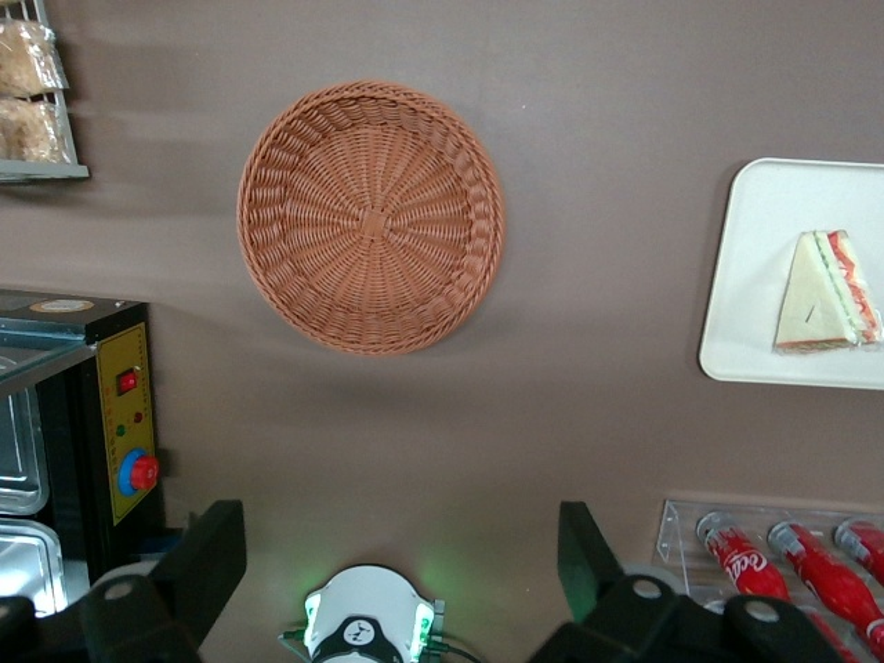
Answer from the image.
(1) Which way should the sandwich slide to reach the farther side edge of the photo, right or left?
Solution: left
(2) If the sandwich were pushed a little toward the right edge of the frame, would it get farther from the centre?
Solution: yes
